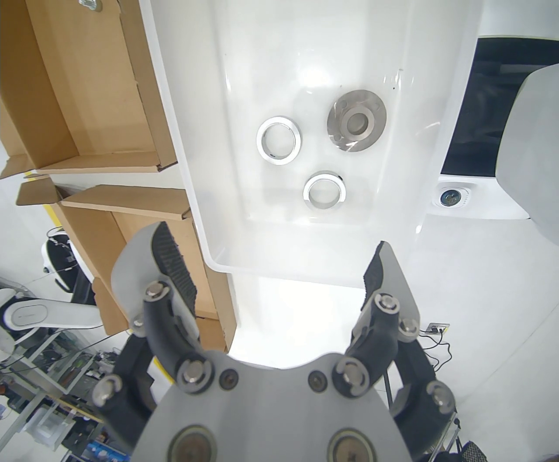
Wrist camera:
Find the distance between the flange at x=357, y=121 and the camera. Give it in m. Answer: Approx. 0.191 m
Depth reading at the white tray at x=193, y=184, in m? Answer: Approx. 0.186 m
From the camera's point of view, is the spot at x=98, y=370 or the spot at x=109, y=236 farther away? Answer: The spot at x=98, y=370
Can you tell how far the spot at x=113, y=48 is from the camera, in m? Answer: Approx. 0.217 m
I want to know how far the spot at x=184, y=19 is from the camera. Give it in m. Answer: Approx. 0.191 m
Does the spot at x=207, y=143 fall at a range of less than 0.5 m from the camera? Answer: Yes
How much distance lies between the flange at x=357, y=121 and the white tray at x=193, y=184, point to point, in m? Answer: Approx. 0.162 m
The spot at x=113, y=48 to the spot at x=98, y=370, how far, in m? Answer: Approx. 4.740 m
